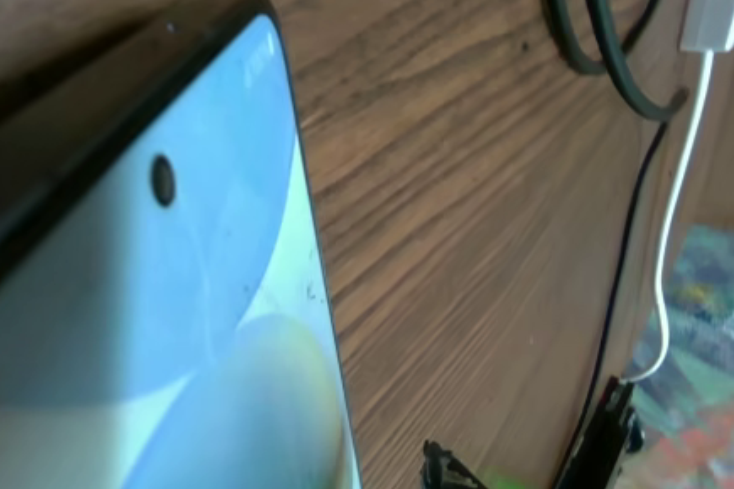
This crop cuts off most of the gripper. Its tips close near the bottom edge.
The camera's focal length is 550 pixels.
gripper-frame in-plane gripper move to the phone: 2.2 cm left / 3.4 cm up.
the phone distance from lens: 5.9 cm.
